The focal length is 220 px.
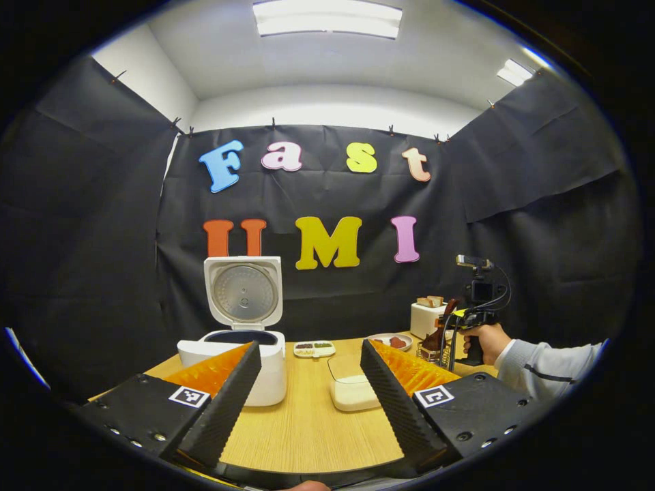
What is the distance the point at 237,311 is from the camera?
57.9 cm

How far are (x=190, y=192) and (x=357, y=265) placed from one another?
0.976 meters

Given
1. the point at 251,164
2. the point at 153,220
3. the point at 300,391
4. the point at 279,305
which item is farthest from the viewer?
the point at 251,164

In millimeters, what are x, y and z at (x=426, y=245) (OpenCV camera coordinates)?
(536, 1, 1100)

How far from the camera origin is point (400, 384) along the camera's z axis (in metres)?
0.082

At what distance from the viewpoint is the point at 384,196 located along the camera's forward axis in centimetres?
109.0

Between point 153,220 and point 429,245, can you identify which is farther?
point 429,245

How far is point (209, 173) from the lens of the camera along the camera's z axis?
99.7 centimetres

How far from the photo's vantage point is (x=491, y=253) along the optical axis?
0.936 meters

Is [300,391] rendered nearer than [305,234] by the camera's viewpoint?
Yes

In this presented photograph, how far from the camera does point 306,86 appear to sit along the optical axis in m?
1.565

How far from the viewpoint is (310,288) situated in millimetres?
1021

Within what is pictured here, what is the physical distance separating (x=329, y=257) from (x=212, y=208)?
65.8 cm

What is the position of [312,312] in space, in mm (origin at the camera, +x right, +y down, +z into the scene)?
(-69, 370, 1010)

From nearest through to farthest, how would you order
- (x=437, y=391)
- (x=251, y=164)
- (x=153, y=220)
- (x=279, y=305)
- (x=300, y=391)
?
(x=437, y=391)
(x=300, y=391)
(x=279, y=305)
(x=153, y=220)
(x=251, y=164)

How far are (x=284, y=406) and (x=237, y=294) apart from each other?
14.69 inches

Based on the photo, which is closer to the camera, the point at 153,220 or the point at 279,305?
the point at 279,305

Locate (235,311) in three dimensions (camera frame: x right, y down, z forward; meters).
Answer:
(-0.273, 0.222, 0.578)

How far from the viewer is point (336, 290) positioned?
103.6 cm

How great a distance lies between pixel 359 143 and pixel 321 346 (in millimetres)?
1188

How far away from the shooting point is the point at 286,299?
99.8cm

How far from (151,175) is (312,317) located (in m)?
1.163

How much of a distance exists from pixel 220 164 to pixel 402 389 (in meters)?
1.261
